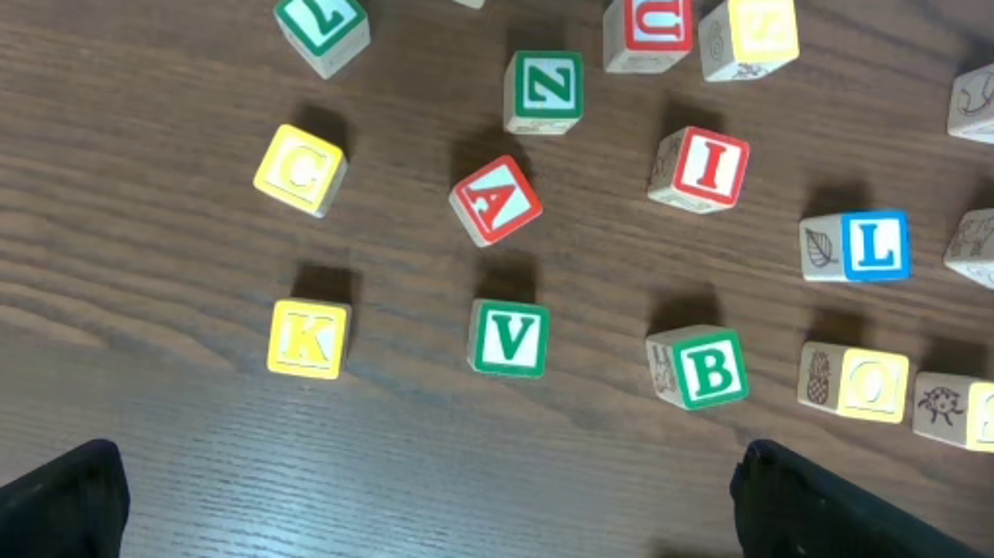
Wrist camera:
Question: What horizontal direction, left or right, takes the wooden cube located at (x=703, y=156) to the wooden block located at (x=971, y=413) in this picture?
Answer: right

Question: Does moving the gripper forward 50 centimetres result in the fingertips passing the wooden cube located at (x=703, y=156)?
Answer: yes

Question: If the wooden block located at (x=971, y=413) is your reference, is the wooden cube located at (x=703, y=156) up or down in this image?
Answer: up

